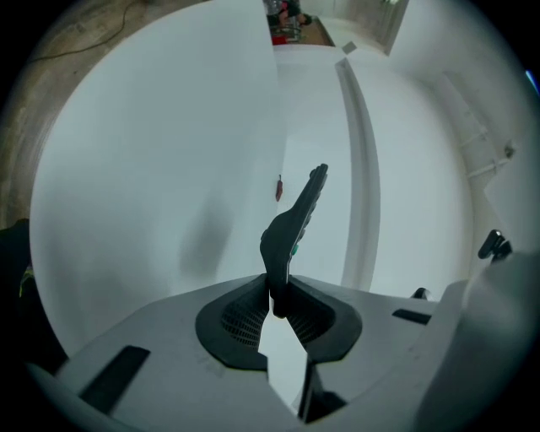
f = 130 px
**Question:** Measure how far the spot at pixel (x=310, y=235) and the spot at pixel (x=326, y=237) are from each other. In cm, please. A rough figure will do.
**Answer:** It comes to 11 cm.

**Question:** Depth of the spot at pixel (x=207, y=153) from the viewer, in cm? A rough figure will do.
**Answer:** Depth: 20 cm.

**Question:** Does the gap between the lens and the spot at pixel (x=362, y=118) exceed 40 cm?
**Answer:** Yes.

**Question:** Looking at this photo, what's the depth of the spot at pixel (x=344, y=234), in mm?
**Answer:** It's 792 mm away.

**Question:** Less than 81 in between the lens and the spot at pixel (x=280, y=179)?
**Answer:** Yes.

